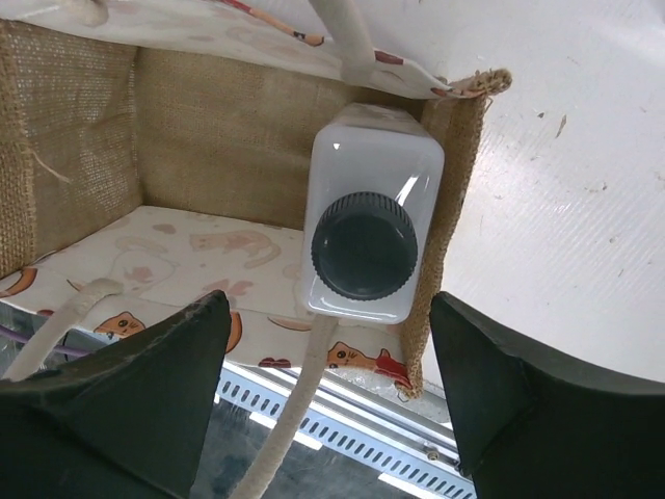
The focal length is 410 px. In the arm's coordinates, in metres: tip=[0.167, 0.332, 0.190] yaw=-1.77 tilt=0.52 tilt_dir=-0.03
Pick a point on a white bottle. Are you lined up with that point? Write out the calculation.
White bottle: pixel (377, 163)
Spot straight below the gripper: (331, 293)
Error right in the image ≈ 0.016 m
Error up in the image ≈ 0.049 m
Image right, in the arm's axes = (cos(yaw), sin(yaw)) = (cos(-1.77), sin(-1.77)) = (-0.198, -0.980)
Image up, in the arm's axes = (-sin(yaw), cos(yaw)) = (0.980, -0.198)
Move = error right × image right + error up × image up = 0.016 × (-0.198, -0.980) + 0.049 × (0.980, -0.198) = (0.045, -0.025) m
Goal = tip + move = (0.167, 0.332) + (0.045, -0.025) = (0.212, 0.307) m
Length of the move = √(0.045² + (-0.025)²) = 0.051 m
Lined up (within 0.02 m)? 0.051 ≥ 0.02, so no
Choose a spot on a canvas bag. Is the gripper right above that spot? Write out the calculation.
Canvas bag: pixel (118, 130)
Spot straight below the gripper: (331, 293)
Error right in the image ≈ -0.161 m
Error up in the image ≈ 0.047 m
Image right, in the arm's axes = (cos(yaw), sin(yaw)) = (cos(-1.77), sin(-1.77)) = (-0.198, -0.980)
Image up, in the arm's axes = (-sin(yaw), cos(yaw)) = (0.980, -0.198)
Move = error right × image right + error up × image up = -0.161 × (-0.198, -0.980) + 0.047 × (0.980, -0.198) = (0.078, 0.148) m
Goal = tip + move = (0.167, 0.332) + (0.078, 0.148) = (0.245, 0.480) m
Length of the move = √(0.078² + 0.148²) = 0.167 m
Lined up (within 0.02 m)? 0.167 ≥ 0.02, so no
